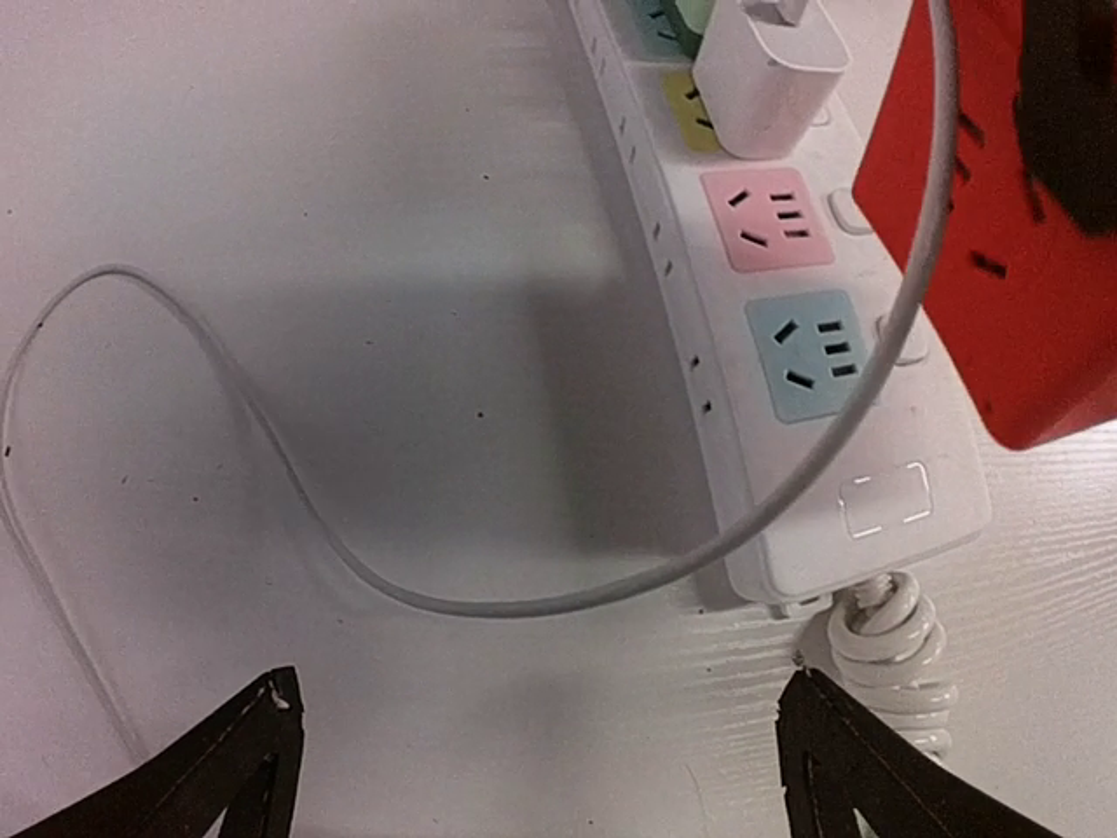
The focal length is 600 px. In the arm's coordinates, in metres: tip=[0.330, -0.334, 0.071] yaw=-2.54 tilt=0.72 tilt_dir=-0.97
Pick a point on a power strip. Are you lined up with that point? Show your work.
Power strip: at (777, 278)
Going straight down, the gripper lands at: (541, 664)
Gap right in the image ~ 0.064 m
Gap up in the image ~ 0.100 m
Image right, in the arm's axes = (cos(yaw), sin(yaw)) = (cos(-2.54), sin(-2.54)) = (-0.824, -0.566)
Image up, in the arm's axes = (-sin(yaw), cos(yaw)) = (0.566, -0.824)
Move = gap right * image right + gap up * image up = 0.064 * (-0.824, -0.566) + 0.100 * (0.566, -0.824) = (0.004, -0.119) m
Goal = tip + move = (0.330, -0.334) + (0.004, -0.119) = (0.334, -0.453) m
Distance to move = sqrt(0.004**2 + (-0.119)**2) = 0.119 m
Lined up (within 0.02 m)? 0.119 >= 0.02, so no
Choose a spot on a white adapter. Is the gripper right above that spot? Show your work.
White adapter: at (770, 70)
Going straight down, the gripper lands at: (541, 664)
Gap right in the image ~ 0.057 m
Gap up in the image ~ 0.140 m
Image right, in the arm's axes = (cos(yaw), sin(yaw)) = (cos(-2.54), sin(-2.54)) = (-0.824, -0.566)
Image up, in the arm's axes = (-sin(yaw), cos(yaw)) = (0.566, -0.824)
Move = gap right * image right + gap up * image up = 0.057 * (-0.824, -0.566) + 0.140 * (0.566, -0.824) = (0.032, -0.148) m
Goal = tip + move = (0.330, -0.334) + (0.032, -0.148) = (0.362, -0.482) m
Distance to move = sqrt(0.032**2 + (-0.148)**2) = 0.151 m
Lined up (within 0.02 m)? 0.151 >= 0.02, so no
